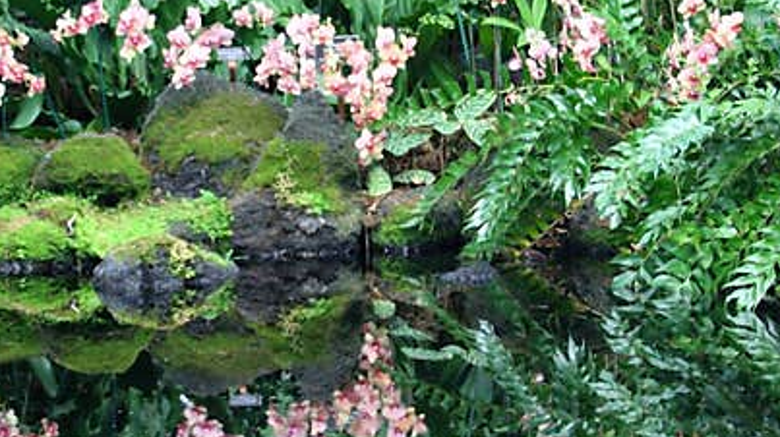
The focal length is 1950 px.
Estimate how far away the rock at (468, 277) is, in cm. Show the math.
Edges: (438, 279), (497, 269)
Physical span ≈ 23.7 cm
Span in pixels = √((497 - 438)² + (279 - 269)²) = 60 px
Distance = focal length × physical span / span in pixels = 1950 × 23.7 / 60 = 770.2 cm
